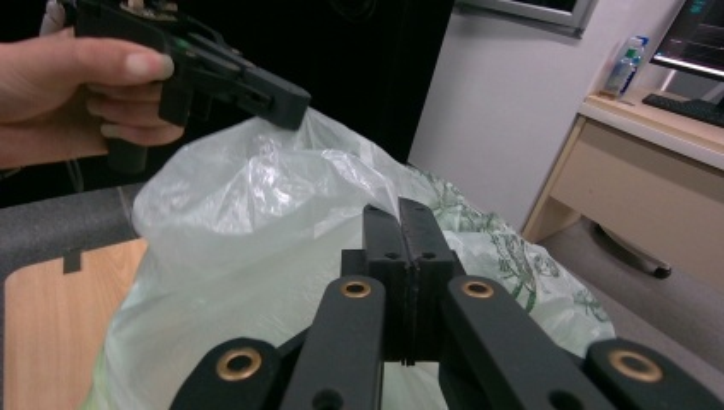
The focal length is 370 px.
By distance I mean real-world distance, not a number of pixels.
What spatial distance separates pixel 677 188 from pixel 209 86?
1.49m

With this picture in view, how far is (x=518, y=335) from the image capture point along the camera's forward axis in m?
0.06

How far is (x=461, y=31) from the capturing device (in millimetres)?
1630

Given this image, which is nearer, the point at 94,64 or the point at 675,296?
the point at 94,64

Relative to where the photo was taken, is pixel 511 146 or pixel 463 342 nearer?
pixel 463 342

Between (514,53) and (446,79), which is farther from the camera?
(446,79)

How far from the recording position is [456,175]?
1880 millimetres

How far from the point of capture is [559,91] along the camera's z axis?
139.1cm

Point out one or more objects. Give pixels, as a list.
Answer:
- plastic bag (256,222)

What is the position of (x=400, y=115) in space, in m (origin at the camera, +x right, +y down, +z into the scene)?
(0.178, -0.405, 1.688)

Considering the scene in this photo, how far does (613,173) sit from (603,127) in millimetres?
172

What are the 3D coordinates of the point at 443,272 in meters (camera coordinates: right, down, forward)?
(0.018, 0.015, 0.079)

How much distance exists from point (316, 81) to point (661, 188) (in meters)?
1.35

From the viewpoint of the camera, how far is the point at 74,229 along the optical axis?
141.0 centimetres

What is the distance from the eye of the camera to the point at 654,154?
4.028ft

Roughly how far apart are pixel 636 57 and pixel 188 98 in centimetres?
154.6

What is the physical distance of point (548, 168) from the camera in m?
1.50

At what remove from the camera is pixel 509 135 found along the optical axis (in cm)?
159.3
